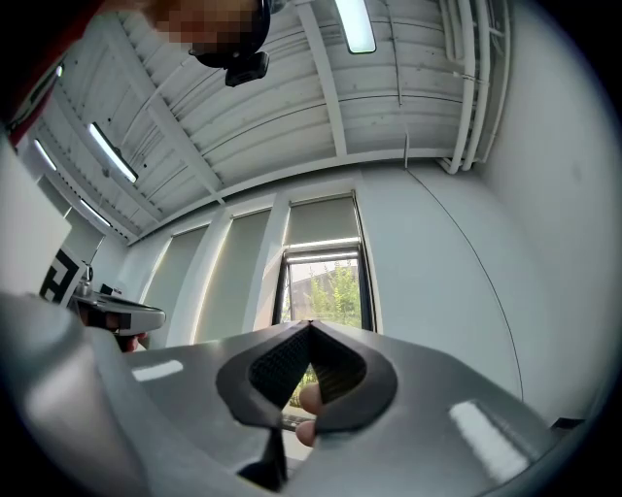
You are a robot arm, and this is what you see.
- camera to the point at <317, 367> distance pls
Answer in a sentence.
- Along the camera's viewing axis, the point at <317, 367> is 3.7 in out.
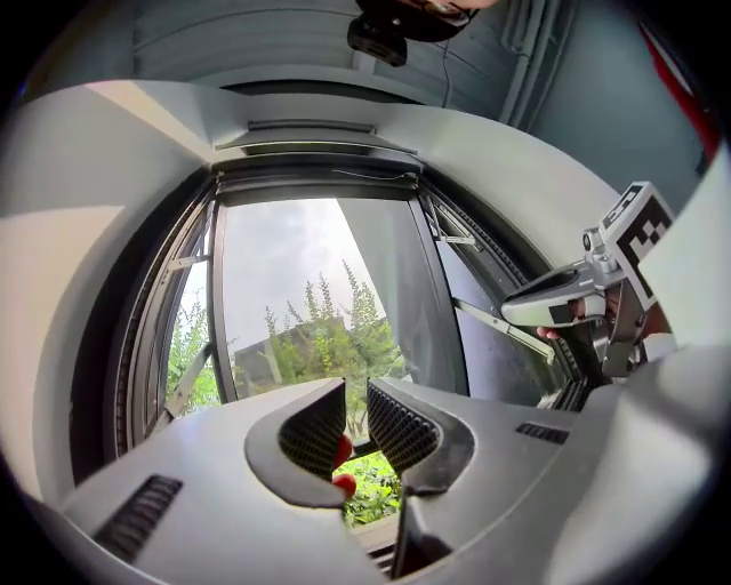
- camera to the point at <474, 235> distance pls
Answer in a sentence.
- Along the camera's viewing axis, the point at <474, 235> is 15.5 in out.
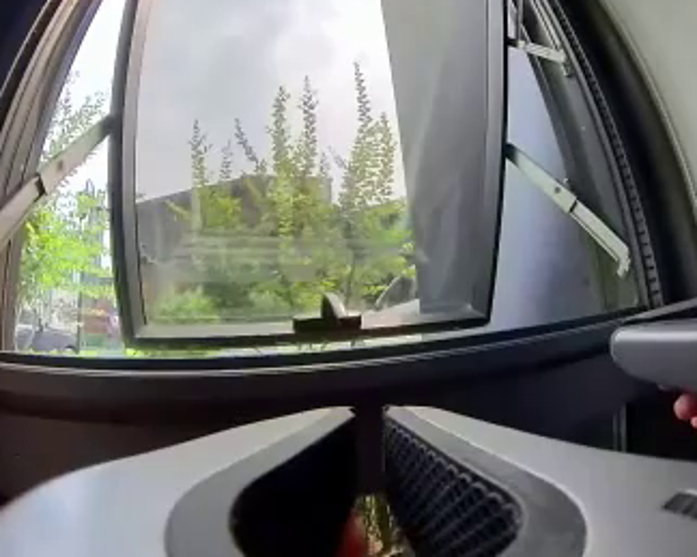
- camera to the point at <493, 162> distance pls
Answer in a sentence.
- Along the camera's viewing axis, the point at <493, 162> is 22.2 in out.
